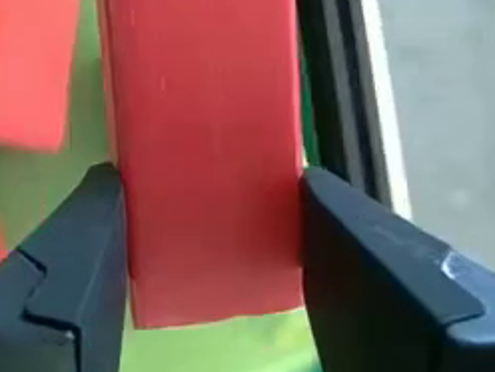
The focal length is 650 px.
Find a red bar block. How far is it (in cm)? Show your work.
Position in the image: (196, 1)
Opposite edges: (112, 140), (297, 125)
Apparent span = sqrt((297 - 112)**2 + (140 - 125)**2) = 186 px
Actual span ~ 2.8 cm
Depth = focal length * actual span / apparent span = 650 * 2.8 / 186 = 9.8 cm
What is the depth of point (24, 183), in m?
0.223
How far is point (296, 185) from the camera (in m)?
0.099
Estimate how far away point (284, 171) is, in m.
0.097
